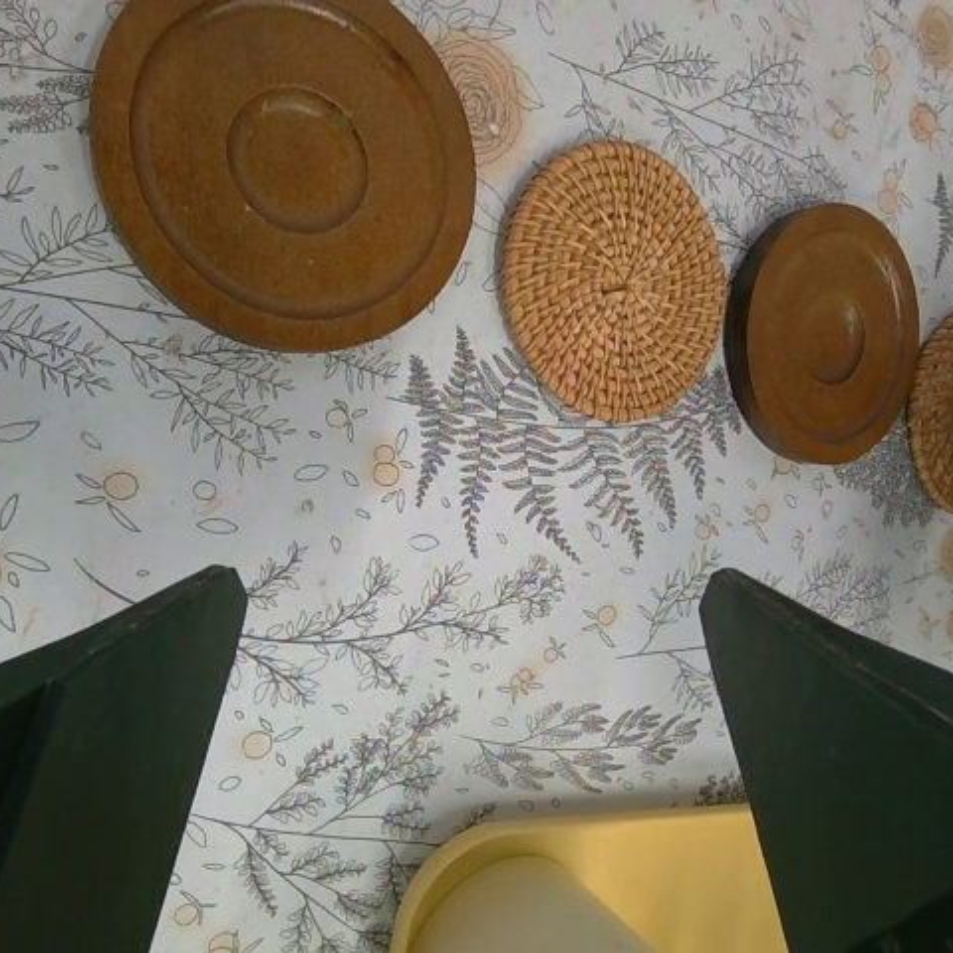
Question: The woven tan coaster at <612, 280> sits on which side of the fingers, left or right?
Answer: Right

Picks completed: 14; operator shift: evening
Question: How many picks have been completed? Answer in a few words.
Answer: 14 picks

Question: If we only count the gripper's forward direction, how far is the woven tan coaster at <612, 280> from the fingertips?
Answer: 15.2 cm

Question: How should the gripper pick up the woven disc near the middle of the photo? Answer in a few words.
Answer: Grip gently by opposite edges.

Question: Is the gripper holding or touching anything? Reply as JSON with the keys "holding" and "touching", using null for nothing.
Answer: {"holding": null, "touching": null}

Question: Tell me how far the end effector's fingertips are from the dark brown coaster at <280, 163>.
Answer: 14.1 cm

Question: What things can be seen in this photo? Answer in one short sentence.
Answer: Two brown round discs, two woven tan discs, part of a yellow container with a pale rounded object in it, and two dark gripper fingers are over a plant-patterned surface.

